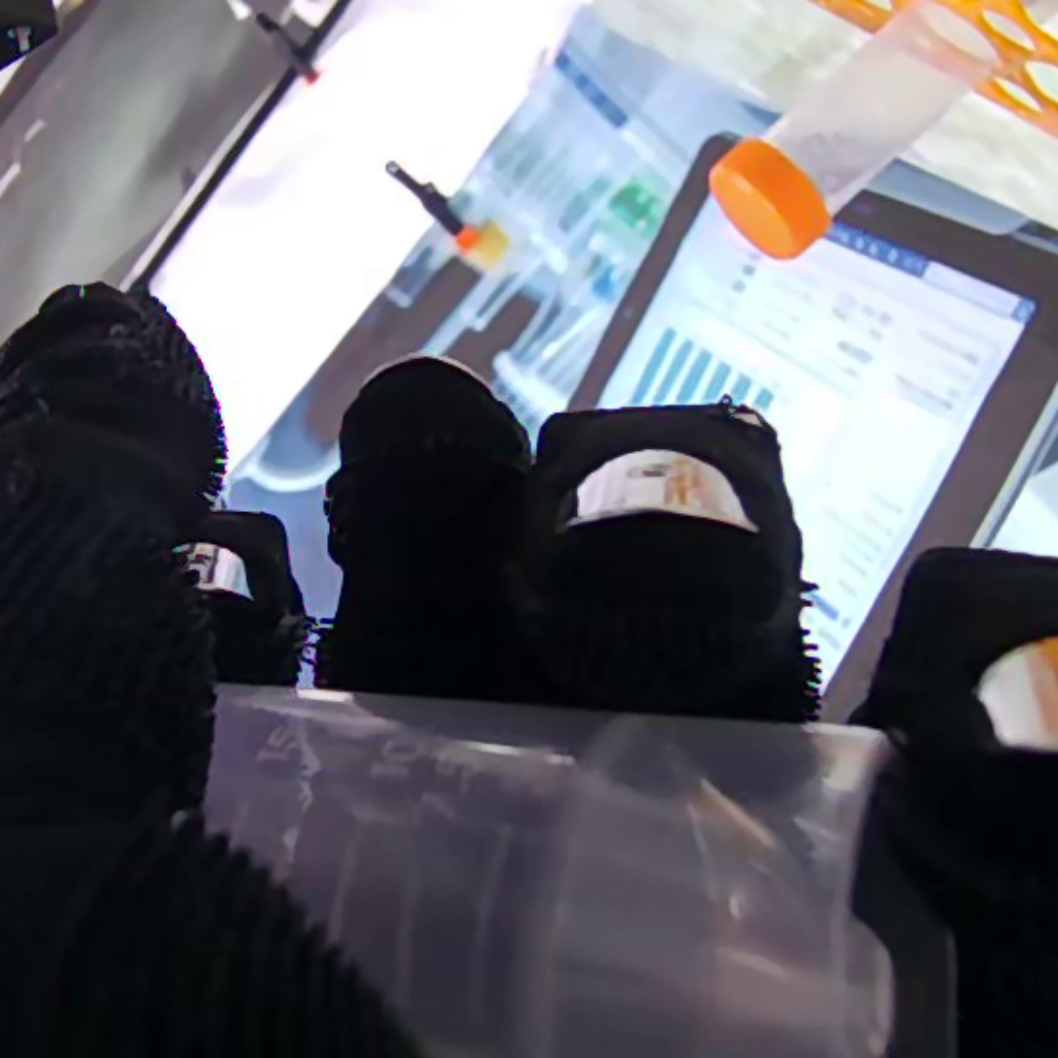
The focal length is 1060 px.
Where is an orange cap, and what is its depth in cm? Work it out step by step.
Location: (766, 194)
Opposite edges: (724, 155), (813, 244)
Apparent span = √((813 - 724)² + (244 - 155)²) = 126 px
True span ≈ 3.4 cm
Distance = focal length × true span / apparent span = 1060 × 3.4 / 126 = 28.6 cm
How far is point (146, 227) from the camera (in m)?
1.520
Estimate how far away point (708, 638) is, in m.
0.098
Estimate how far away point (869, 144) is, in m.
0.284
